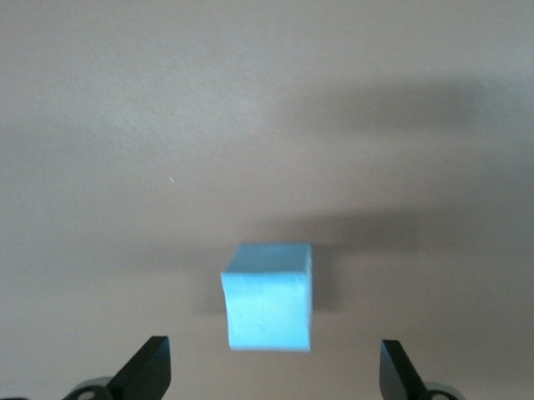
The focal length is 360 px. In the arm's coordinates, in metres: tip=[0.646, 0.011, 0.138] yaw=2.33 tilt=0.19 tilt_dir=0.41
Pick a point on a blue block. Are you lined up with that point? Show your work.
Blue block: pixel (268, 300)
Where the gripper would land: (290, 286)
Offset right in the image ~ -0.015 m
Offset up in the image ~ -0.011 m
Image right, in the arm's axes = (cos(yaw), sin(yaw)) = (cos(2.33), sin(2.33)) = (-0.688, 0.725)
Image up, in the arm's axes = (-sin(yaw), cos(yaw)) = (-0.725, -0.688)
Move = offset right * image right + offset up * image up = -0.015 * (-0.688, 0.725) + (-0.011) * (-0.725, -0.688) = (0.018, -0.003) m
New position = tip + move = (0.646, 0.011) + (0.018, -0.003) = (0.664, 0.008) m
Distance to move = sqrt(0.018**2 + (-0.003)**2) = 0.018 m
Lined up (within 0.02 m)? 0.018 < 0.02, so yes
